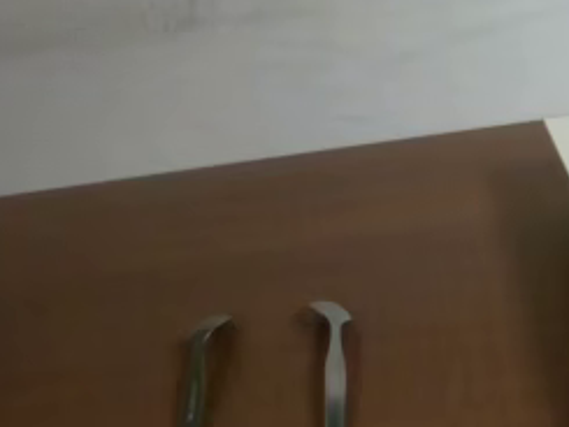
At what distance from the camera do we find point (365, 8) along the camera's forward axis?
22.69 inches

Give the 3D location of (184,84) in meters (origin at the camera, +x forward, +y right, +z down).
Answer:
(0.622, -0.077, -0.102)

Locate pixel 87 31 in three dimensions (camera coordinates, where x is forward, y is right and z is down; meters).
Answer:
(0.612, -0.149, -0.140)

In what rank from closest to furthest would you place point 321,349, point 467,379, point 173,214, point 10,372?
point 467,379, point 321,349, point 10,372, point 173,214

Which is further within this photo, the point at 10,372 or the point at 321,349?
the point at 10,372

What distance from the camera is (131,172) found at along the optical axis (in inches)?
26.11

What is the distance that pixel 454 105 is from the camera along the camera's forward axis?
60.2cm

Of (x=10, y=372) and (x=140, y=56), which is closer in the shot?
(x=10, y=372)

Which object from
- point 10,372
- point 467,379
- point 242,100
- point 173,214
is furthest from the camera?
point 242,100

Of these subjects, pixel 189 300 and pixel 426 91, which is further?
pixel 426 91

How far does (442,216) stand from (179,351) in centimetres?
18.8

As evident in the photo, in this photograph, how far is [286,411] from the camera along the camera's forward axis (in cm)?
36.3

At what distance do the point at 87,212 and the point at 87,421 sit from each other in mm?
256

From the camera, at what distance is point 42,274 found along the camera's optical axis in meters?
0.544

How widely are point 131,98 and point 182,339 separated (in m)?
0.264

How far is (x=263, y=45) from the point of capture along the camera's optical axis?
23.61 inches

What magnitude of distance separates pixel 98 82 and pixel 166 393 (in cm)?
31.6

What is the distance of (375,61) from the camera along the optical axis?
0.594 meters

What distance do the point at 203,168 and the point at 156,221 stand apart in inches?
3.37

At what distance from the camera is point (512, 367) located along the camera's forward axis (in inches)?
13.79

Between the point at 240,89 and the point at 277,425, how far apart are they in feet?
1.082

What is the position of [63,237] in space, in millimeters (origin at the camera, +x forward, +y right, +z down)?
(590, -160, 18)

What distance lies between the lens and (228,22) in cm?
59.5
